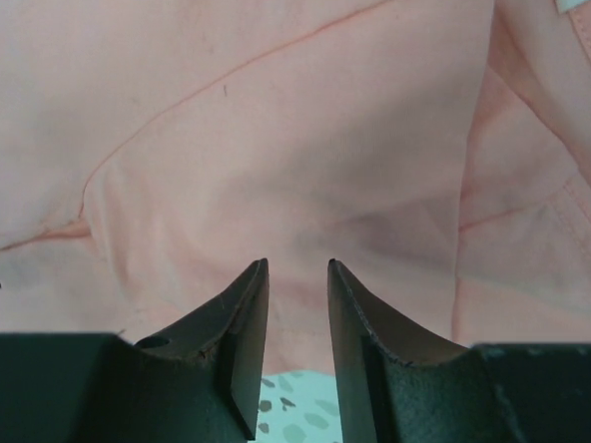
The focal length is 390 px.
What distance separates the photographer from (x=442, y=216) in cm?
15.7

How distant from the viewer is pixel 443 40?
0.131m

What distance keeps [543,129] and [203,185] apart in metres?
0.145

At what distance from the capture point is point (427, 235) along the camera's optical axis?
163 mm

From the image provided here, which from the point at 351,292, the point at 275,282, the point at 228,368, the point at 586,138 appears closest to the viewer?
the point at 228,368

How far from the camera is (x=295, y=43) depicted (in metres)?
0.149

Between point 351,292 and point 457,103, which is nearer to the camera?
point 351,292

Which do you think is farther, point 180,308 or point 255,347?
point 180,308

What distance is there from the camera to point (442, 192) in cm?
15.3

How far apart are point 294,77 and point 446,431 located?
141 mm

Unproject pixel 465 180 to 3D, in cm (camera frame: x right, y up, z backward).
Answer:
(6.5, 1.6, -14.8)

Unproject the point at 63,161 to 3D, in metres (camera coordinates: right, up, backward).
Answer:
(-0.131, 0.034, -0.222)

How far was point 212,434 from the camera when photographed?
67mm

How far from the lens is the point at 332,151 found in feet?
0.533

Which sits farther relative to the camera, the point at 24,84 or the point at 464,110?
the point at 24,84

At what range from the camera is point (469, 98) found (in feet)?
0.445

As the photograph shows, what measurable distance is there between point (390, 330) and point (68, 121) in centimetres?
20.3

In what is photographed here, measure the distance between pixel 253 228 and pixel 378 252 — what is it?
0.062 m

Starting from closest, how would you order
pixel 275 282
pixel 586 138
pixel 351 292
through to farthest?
1. pixel 351 292
2. pixel 586 138
3. pixel 275 282

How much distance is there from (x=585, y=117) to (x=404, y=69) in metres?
0.061

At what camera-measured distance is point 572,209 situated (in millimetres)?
138

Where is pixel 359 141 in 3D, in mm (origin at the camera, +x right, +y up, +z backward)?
(26, 32, -157)

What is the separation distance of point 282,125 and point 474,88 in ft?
0.246
